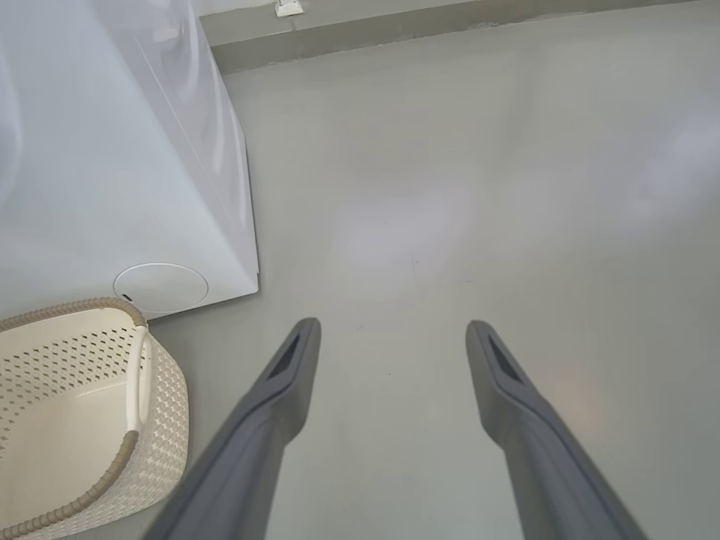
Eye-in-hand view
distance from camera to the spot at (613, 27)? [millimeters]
1043
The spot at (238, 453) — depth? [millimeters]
61
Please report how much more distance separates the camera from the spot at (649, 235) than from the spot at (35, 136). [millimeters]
294
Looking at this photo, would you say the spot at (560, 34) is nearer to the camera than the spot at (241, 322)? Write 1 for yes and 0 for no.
0
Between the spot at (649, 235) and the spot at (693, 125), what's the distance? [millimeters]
403
